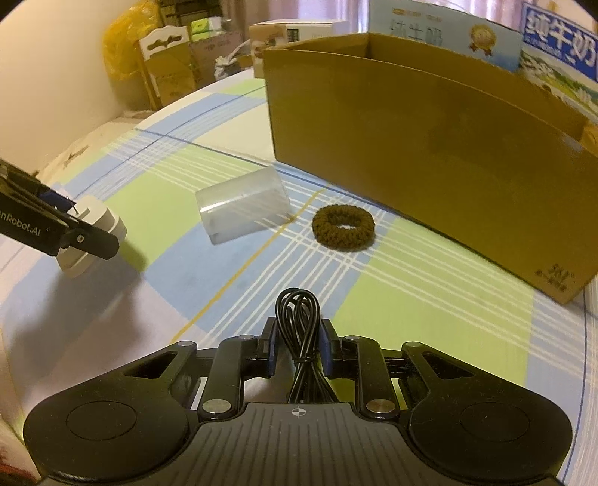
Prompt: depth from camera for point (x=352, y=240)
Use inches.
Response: It's 8.3 inches away.

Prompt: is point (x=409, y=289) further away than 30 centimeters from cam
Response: No.

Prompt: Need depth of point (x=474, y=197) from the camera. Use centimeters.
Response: It's about 17.4 centimeters away.

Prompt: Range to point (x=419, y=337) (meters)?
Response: It's 0.164 meters away.

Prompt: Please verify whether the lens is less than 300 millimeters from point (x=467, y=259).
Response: Yes.

